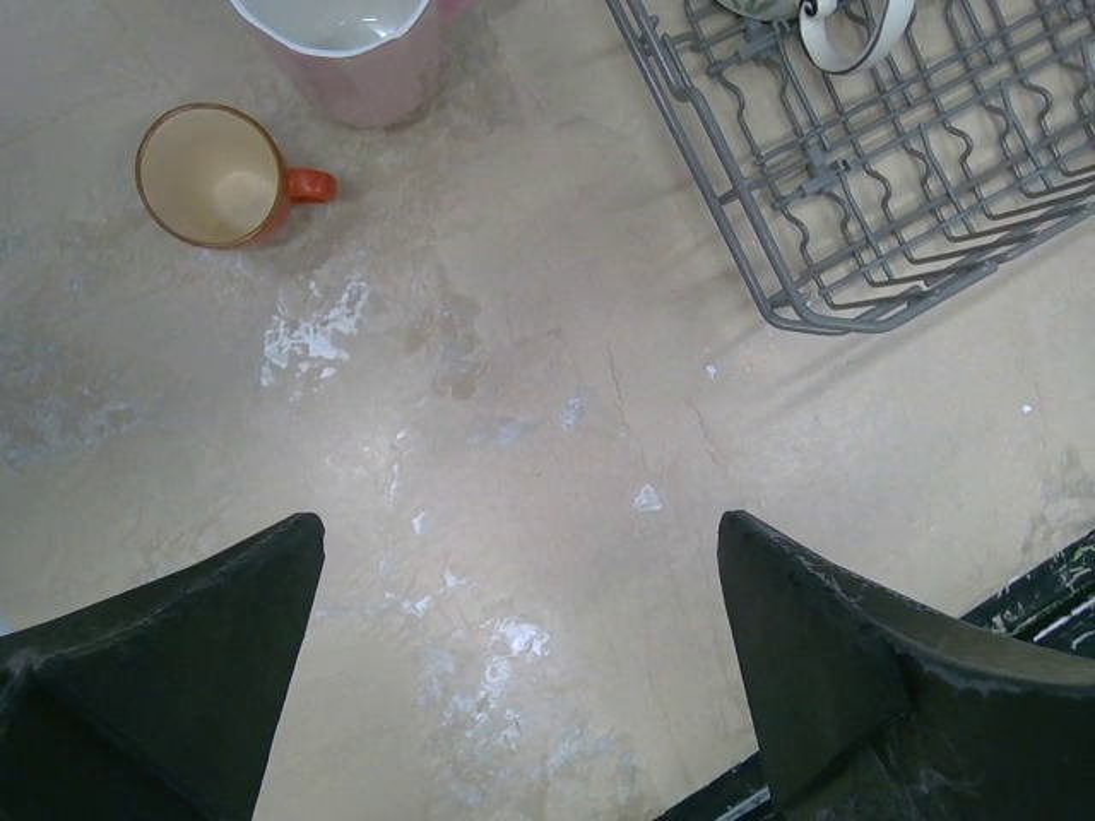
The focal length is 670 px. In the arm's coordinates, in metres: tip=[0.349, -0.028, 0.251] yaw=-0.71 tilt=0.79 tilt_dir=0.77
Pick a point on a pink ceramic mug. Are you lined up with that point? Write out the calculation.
Pink ceramic mug: at (363, 59)
Going straight down, the gripper lands at: (500, 441)
Error right in the picture ~ -0.055 m
Error up in the picture ~ 0.159 m
Picture right, in the arm's axes = (cos(yaw), sin(yaw)) = (cos(-0.71), sin(-0.71)) = (0.758, -0.652)
Picture up, in the arm's axes = (-sin(yaw), cos(yaw)) = (0.652, 0.758)
Move = error right * picture right + error up * picture up = -0.055 * (0.758, -0.652) + 0.159 * (0.652, 0.758) = (0.062, 0.156) m
Target = tip + move = (0.349, -0.028) + (0.062, 0.156) = (0.411, 0.128) m
Length of the move = sqrt(0.062**2 + 0.156**2) = 0.168 m
Lined up (within 0.02 m)? 0.168 >= 0.02, so no
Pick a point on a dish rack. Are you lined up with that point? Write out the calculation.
Dish rack: at (873, 192)
Going straight down, the gripper lands at: (500, 441)
Error right in the picture ~ 0.222 m
Error up in the picture ~ 0.148 m
Picture right, in the arm's axes = (cos(yaw), sin(yaw)) = (cos(-0.71), sin(-0.71)) = (0.758, -0.652)
Picture up, in the arm's axes = (-sin(yaw), cos(yaw)) = (0.652, 0.758)
Move = error right * picture right + error up * picture up = 0.222 * (0.758, -0.652) + 0.148 * (0.652, 0.758) = (0.265, -0.033) m
Target = tip + move = (0.349, -0.028) + (0.265, -0.033) = (0.614, -0.061) m
Length of the move = sqrt(0.265**2 + (-0.033)**2) = 0.267 m
Lined up (within 0.02 m)? 0.267 >= 0.02, so no
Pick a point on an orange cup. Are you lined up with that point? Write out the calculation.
Orange cup: at (218, 187)
Going straight down, the gripper lands at: (500, 441)
Error right in the picture ~ -0.151 m
Error up in the picture ~ 0.138 m
Picture right, in the arm's axes = (cos(yaw), sin(yaw)) = (cos(-0.71), sin(-0.71)) = (0.758, -0.652)
Picture up, in the arm's axes = (-sin(yaw), cos(yaw)) = (0.652, 0.758)
Move = error right * picture right + error up * picture up = -0.151 * (0.758, -0.652) + 0.138 * (0.652, 0.758) = (-0.024, 0.203) m
Target = tip + move = (0.349, -0.028) + (-0.024, 0.203) = (0.325, 0.175) m
Length of the move = sqrt((-0.024)**2 + 0.203**2) = 0.204 m
Lined up (within 0.02 m)? 0.204 >= 0.02, so no
